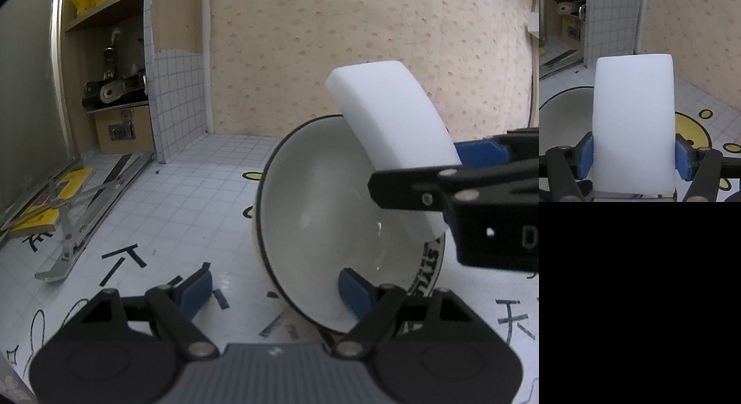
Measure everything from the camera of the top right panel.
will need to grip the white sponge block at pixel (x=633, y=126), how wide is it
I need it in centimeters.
5.1 cm
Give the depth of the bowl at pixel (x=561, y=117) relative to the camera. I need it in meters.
0.180 m
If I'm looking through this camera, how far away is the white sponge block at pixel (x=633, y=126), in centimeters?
13.0 cm
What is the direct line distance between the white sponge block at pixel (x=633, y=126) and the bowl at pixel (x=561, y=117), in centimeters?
8.0 cm
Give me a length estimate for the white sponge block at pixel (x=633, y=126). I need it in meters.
0.088 m
